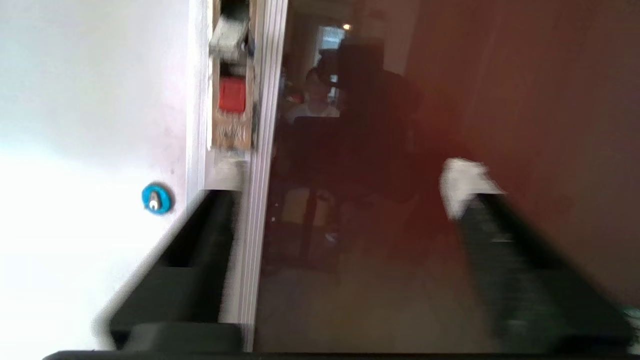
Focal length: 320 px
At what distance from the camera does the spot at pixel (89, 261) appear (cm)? ~54cm
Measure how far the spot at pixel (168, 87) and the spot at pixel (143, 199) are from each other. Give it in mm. ~174mm
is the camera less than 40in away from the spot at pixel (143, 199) yes
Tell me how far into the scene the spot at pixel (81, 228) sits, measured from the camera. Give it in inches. ~21in
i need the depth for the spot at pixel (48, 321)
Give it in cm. ~60cm
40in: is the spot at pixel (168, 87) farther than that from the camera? no
